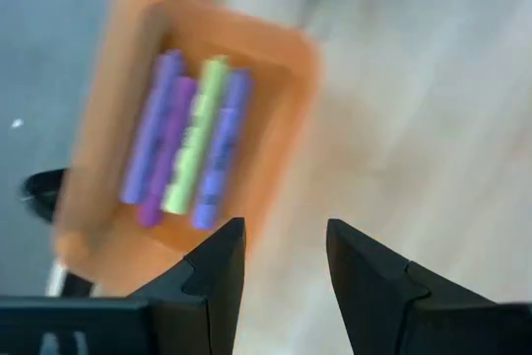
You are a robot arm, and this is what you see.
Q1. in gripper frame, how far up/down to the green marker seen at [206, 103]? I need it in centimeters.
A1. up by 3.0 cm

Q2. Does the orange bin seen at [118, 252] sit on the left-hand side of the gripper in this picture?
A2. yes

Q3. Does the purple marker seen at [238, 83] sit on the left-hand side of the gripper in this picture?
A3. yes

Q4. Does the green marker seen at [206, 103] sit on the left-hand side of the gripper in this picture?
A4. yes

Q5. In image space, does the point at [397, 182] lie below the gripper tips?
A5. no

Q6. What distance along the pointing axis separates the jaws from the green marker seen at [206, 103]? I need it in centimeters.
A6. 13.2 cm

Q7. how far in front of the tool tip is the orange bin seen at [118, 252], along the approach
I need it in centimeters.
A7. 10.8 cm

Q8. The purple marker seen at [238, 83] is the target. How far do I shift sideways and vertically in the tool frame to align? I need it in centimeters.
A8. left by 2.7 cm, up by 4.3 cm

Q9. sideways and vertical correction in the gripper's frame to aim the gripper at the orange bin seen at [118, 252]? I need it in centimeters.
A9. left by 11.8 cm, down by 7.6 cm

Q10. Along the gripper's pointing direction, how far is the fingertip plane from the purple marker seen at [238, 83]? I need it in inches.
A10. 5.3 in

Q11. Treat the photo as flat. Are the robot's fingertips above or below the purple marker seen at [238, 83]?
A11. below

